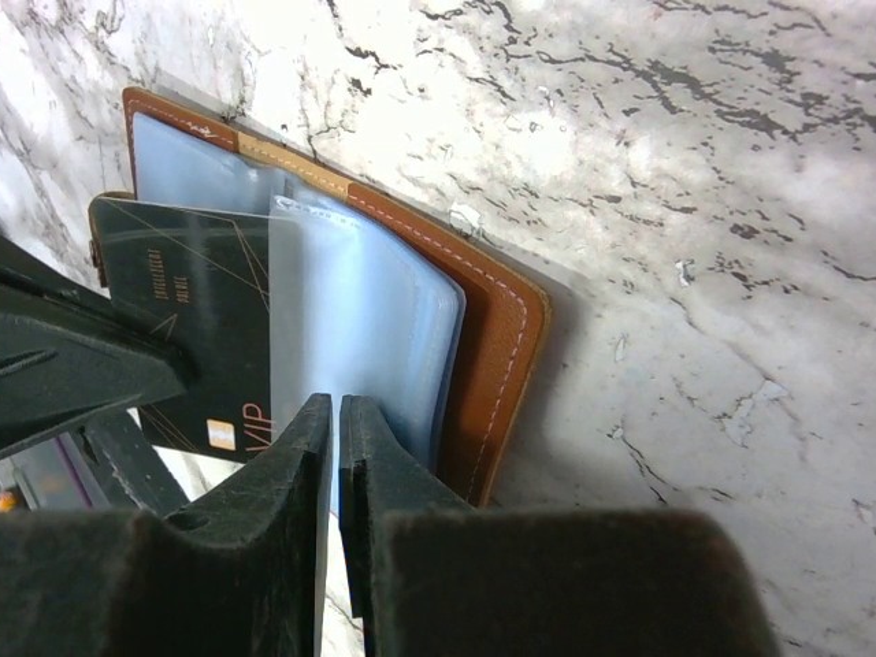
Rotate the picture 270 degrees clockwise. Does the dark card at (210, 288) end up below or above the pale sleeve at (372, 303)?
below

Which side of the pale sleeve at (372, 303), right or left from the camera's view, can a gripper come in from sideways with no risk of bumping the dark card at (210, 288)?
right

